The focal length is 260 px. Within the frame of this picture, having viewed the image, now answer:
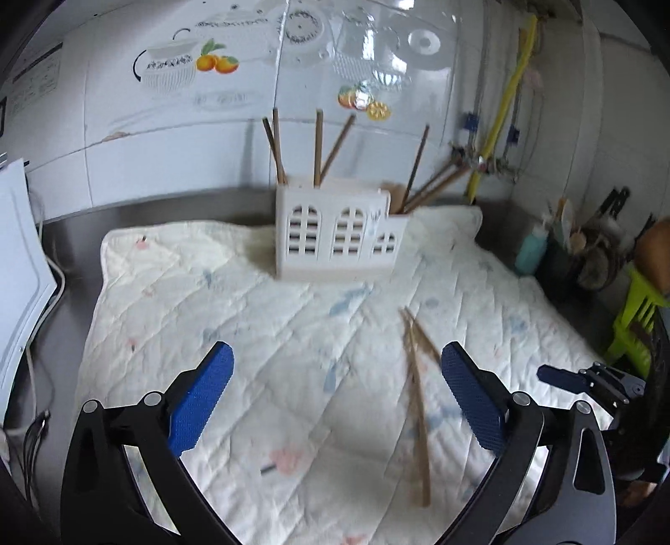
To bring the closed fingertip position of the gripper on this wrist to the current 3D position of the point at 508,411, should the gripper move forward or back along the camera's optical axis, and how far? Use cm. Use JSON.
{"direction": "back", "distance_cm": 7.2}

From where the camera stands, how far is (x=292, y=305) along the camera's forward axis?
1.094ft

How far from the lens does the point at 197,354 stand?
24.1 centimetres

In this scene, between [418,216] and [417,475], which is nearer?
[417,475]

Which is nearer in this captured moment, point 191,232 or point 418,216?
point 191,232

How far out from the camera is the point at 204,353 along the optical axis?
24.5cm

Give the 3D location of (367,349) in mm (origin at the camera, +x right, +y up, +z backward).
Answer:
(34, -90, -285)

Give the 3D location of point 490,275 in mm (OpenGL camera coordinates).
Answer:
(316, -9, -464)

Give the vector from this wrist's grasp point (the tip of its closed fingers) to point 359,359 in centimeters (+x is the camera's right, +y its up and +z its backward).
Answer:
(2.5, -6.2, -14.2)

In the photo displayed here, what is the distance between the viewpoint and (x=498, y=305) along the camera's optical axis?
1.251ft

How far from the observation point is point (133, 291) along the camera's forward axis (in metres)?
0.298

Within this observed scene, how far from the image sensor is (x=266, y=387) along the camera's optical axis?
0.226 meters

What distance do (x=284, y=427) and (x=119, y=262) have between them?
36.4 centimetres

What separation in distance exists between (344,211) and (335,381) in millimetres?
206

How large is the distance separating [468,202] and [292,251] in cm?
43.5

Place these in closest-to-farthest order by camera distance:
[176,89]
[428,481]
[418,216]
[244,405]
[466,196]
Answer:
[428,481] < [244,405] < [176,89] < [418,216] < [466,196]

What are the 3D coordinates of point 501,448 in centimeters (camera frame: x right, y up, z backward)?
(4.8, -5.2, -5.0)

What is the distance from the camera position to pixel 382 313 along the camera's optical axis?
0.341m

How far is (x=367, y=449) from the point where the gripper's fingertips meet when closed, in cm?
13.6

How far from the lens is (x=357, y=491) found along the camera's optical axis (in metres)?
0.151

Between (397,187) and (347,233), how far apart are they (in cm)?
12.2

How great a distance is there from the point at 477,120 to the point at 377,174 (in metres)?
0.248

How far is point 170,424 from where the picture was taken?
0.055 metres

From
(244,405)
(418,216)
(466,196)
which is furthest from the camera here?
(466,196)

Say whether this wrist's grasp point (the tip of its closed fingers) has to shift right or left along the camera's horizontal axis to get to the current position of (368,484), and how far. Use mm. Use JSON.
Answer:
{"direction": "right", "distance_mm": 26}

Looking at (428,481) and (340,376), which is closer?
(428,481)

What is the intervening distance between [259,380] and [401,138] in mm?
445
